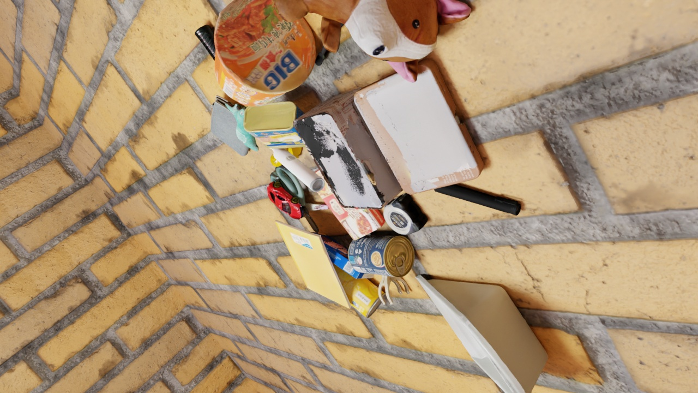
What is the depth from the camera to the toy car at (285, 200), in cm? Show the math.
Opposite edges: (267, 185), (303, 217)
Physical size across the line of sight ≈ 10.1 cm
Size in the image = √((303 - 267)² + (217 - 185)²) = 48 px
Focal length ≈ 500 px
Distance from the camera = focal length × physical size / size in the image = 500 × 10.1 / 48 = 105.2 cm
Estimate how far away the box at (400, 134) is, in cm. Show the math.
Opposite edges: (321, 170), (458, 116)
Physical size across the line of sight ≈ 21.9 cm
Size in the image = √((458 - 321)² + (170 - 116)²) = 147 px
Distance from the camera = focal length × physical size / size in the image = 500 × 21.9 / 147 = 74.5 cm
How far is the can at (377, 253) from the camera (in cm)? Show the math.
Opposite edges: (348, 255), (415, 256)
Physical size across the line of sight ≈ 12.7 cm
Size in the image = √((415 - 348)² + (256 - 255)²) = 67 px
Distance from the camera = focal length × physical size / size in the image = 500 × 12.7 / 67 = 94.8 cm
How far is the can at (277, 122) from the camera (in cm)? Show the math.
Opposite edges: (244, 114), (301, 114)
Physical size across the line of sight ≈ 9.9 cm
Size in the image = 301 - 244 = 57 px
Distance from the camera = focal length × physical size / size in the image = 500 × 9.9 / 57 = 86.8 cm
